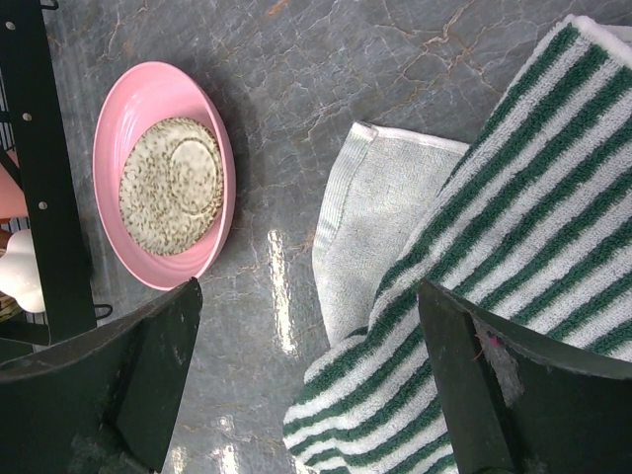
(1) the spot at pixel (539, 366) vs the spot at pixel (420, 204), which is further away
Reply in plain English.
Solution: The spot at pixel (420, 204) is more distant.
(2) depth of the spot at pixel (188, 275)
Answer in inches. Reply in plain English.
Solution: About 13.4 in from the camera.
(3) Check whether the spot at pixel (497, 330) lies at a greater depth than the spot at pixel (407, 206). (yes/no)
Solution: No.
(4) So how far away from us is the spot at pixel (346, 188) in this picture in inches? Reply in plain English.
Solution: It's roughly 9.8 in from the lens.
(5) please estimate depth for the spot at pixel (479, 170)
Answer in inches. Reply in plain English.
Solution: Roughly 7.6 in from the viewpoint.
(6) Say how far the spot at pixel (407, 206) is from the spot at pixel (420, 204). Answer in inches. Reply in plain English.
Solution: Roughly 0.3 in.
